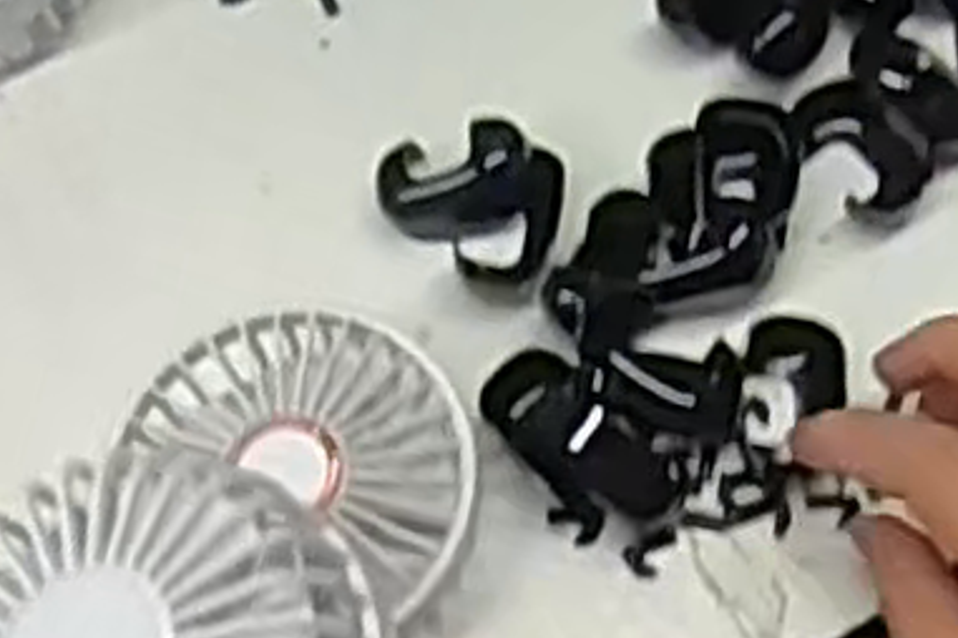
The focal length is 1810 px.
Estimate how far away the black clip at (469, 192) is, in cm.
48.9
